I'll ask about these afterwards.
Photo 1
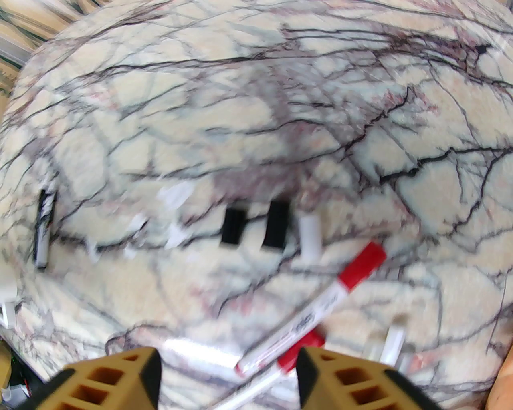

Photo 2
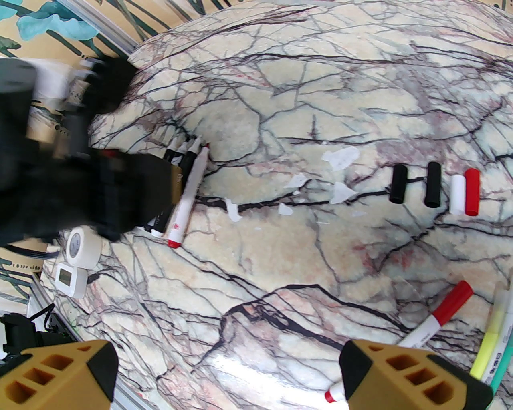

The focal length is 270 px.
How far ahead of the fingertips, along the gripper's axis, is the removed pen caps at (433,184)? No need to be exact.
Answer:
10 cm
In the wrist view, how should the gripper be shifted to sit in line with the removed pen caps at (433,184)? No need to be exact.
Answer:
right by 16 cm; up by 2 cm
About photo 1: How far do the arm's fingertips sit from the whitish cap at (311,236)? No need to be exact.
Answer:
11 cm
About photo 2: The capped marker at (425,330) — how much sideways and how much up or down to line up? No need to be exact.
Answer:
right by 14 cm; down by 6 cm
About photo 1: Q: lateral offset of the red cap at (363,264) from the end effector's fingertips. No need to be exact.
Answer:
right by 9 cm
